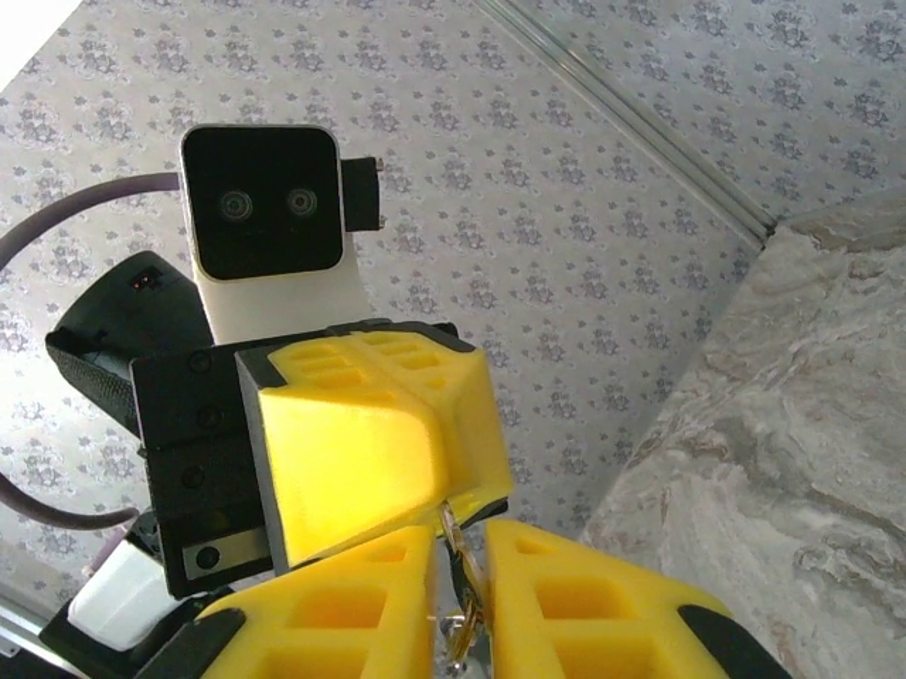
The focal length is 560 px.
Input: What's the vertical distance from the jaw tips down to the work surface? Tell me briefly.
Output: The tips are 37.1 cm up.
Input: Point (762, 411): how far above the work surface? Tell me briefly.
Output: It's 0.0 cm up.
